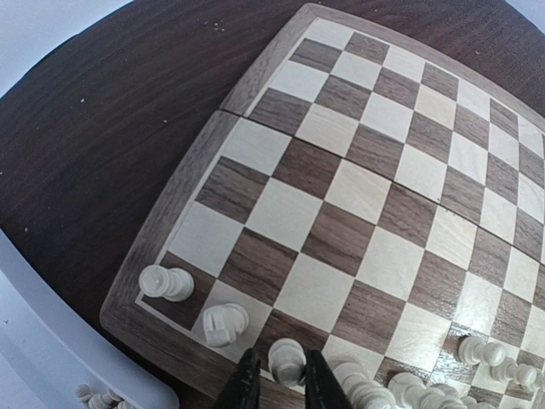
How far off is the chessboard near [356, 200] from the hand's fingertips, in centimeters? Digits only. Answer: 9.0
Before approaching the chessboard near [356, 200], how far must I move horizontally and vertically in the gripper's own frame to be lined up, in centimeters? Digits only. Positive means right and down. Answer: (3.8, -3.1)
